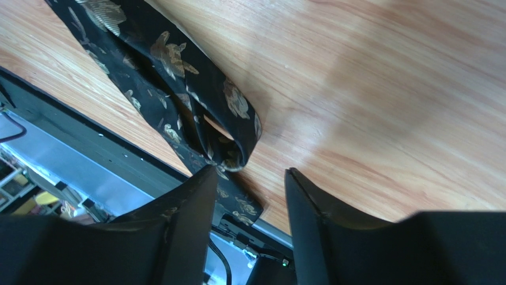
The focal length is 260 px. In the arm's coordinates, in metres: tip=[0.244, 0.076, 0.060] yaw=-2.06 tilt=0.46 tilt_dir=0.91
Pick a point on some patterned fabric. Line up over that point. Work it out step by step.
Patterned fabric: pixel (180, 70)
Where the gripper would land: (279, 120)
Gap right in the picture ≈ -0.056 m
Gap up in the picture ≈ 0.040 m
Picture right, in the arm's axes = (cos(yaw), sin(yaw)) = (cos(-2.06), sin(-2.06)) = (-0.470, -0.883)
Picture up, in the arm's axes = (-sin(yaw), cos(yaw)) = (0.883, -0.470)
Move = gap right × picture right + gap up × picture up = -0.056 × (-0.470, -0.883) + 0.040 × (0.883, -0.470) = (0.062, 0.031) m
New position = tip + move = (0.244, 0.076) + (0.062, 0.031) = (0.306, 0.107) m
Length of the move = √(0.062² + 0.031²) = 0.069 m
Lined up before moving (within 0.02 m)? 0.069 ≥ 0.02, so no
